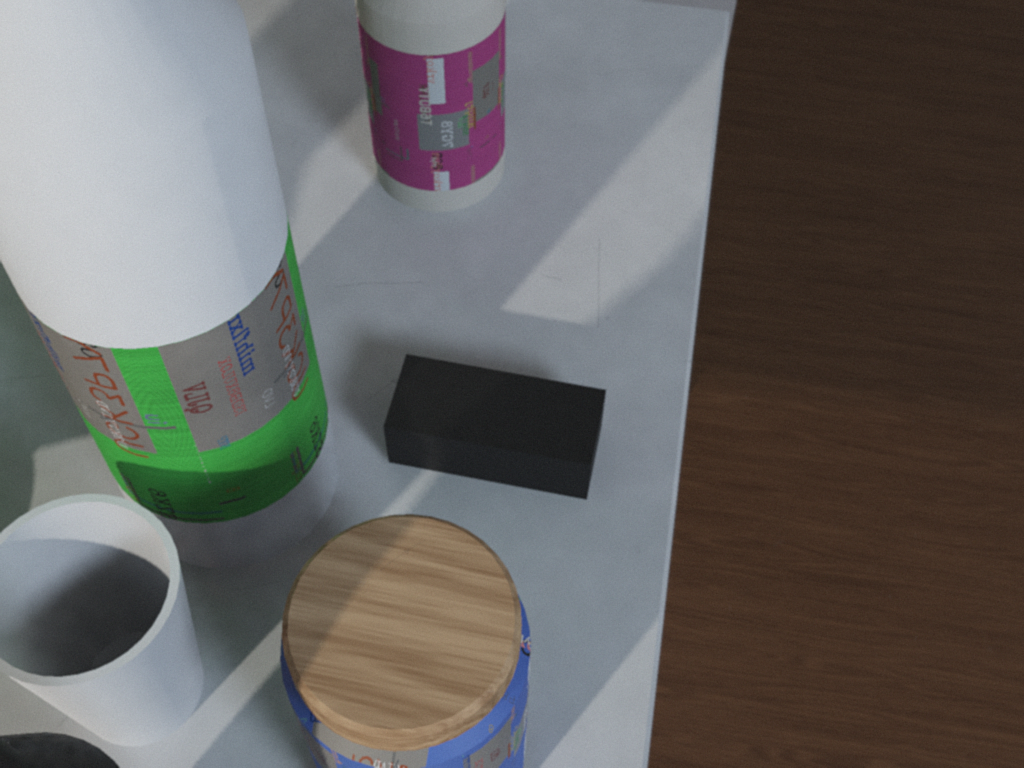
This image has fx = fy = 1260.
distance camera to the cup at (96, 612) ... 47.1 cm
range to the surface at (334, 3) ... 69.9 cm
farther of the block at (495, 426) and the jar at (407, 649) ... the block
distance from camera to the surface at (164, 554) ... 42.6 cm
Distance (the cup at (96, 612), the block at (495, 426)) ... 16.9 cm
